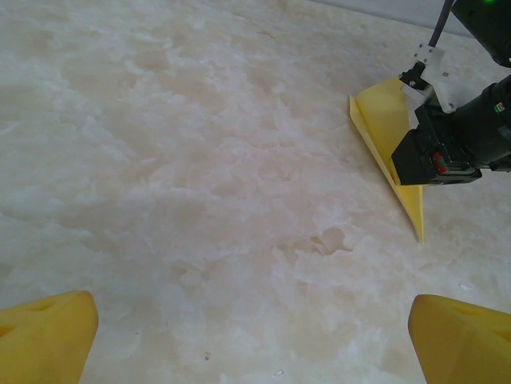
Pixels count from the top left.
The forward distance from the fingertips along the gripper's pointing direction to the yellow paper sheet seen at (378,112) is 32.8 centimeters.
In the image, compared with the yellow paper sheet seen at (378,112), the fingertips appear lower.
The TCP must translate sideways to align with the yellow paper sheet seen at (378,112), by 15.7 centimeters to the right.
